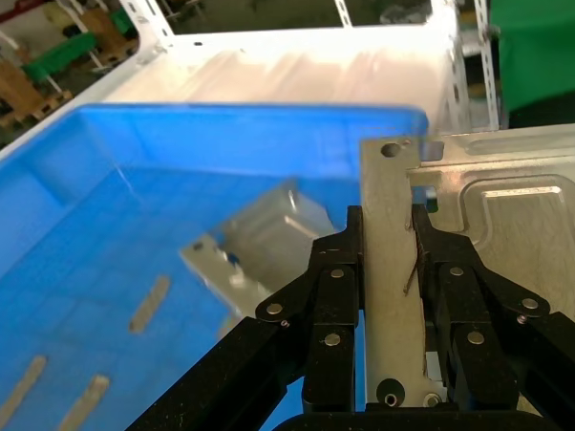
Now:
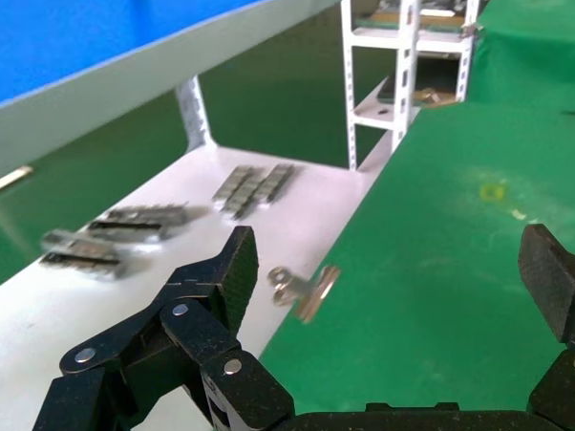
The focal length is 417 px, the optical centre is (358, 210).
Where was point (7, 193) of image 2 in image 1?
hidden
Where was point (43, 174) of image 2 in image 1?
hidden
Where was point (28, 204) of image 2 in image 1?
hidden
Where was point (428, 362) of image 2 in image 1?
out of view
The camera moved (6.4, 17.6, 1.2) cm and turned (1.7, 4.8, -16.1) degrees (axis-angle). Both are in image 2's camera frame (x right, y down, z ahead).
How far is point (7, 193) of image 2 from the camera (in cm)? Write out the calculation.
In image 1: hidden, so can't triangulate
Depth by eye ≈ 201.5 cm
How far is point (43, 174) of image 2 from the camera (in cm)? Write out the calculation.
In image 1: hidden, so can't triangulate
Depth by eye ≈ 214.6 cm
